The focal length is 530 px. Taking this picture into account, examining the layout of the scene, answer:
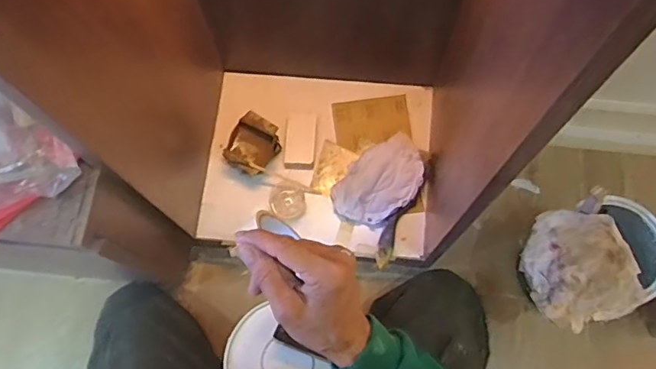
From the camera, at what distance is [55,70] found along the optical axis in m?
0.472

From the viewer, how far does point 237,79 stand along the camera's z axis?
3.273ft

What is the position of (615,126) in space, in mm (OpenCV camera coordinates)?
(685, -138, 1242)

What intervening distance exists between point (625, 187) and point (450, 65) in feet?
1.522

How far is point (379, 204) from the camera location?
909 mm

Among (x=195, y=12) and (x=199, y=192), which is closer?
(x=195, y=12)

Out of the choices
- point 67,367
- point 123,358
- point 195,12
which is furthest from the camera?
point 67,367

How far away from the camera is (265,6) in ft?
2.800

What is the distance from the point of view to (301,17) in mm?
852

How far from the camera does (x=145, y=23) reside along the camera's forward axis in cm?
65.8

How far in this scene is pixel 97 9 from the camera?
540 mm

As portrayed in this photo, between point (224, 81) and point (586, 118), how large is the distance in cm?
85.5

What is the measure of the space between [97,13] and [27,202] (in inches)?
8.71

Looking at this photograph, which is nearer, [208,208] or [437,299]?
[437,299]

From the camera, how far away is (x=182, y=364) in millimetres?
749

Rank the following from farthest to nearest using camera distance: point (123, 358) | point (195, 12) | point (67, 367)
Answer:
point (67, 367) → point (195, 12) → point (123, 358)

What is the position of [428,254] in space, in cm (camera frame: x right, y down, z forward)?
(17.0, 11.8, 89.0)

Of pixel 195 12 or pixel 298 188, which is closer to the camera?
pixel 195 12

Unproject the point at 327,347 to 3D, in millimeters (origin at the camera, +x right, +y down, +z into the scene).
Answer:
(-1, 132, 422)

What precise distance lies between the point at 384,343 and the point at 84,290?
69.4 cm

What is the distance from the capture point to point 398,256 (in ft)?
2.968

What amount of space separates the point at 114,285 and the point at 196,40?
1.489 ft

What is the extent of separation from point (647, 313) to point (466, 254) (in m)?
0.325
